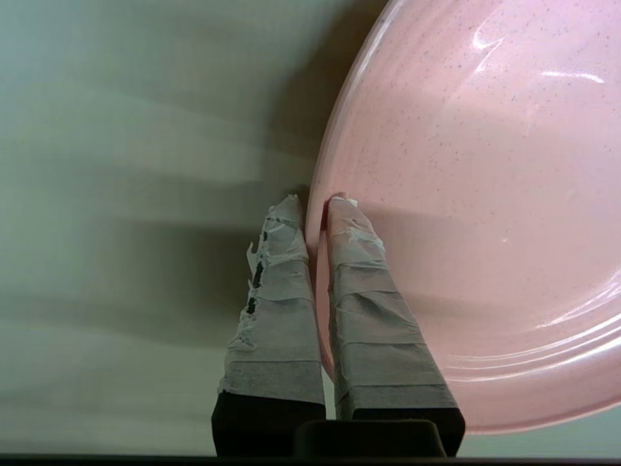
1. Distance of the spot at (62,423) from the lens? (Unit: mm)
171 mm.
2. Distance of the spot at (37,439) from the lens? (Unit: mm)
174 mm.
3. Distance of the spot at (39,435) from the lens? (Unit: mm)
173 mm.
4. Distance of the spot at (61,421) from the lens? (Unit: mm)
171 mm.
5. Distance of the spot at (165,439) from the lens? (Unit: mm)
188 mm.
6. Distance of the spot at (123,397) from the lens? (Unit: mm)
169 mm.
